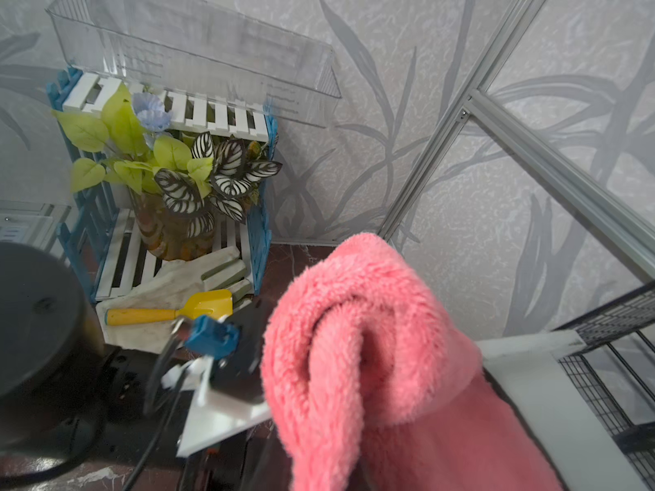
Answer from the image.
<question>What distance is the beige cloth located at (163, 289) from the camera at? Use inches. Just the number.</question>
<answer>18.5</answer>
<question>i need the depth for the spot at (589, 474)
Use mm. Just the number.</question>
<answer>180</answer>
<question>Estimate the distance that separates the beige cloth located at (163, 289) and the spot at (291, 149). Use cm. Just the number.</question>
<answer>36.1</answer>
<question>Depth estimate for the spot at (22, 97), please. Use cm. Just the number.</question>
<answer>41.3</answer>
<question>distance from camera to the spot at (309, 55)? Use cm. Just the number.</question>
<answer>48.1</answer>
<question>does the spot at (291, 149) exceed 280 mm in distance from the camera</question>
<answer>yep</answer>
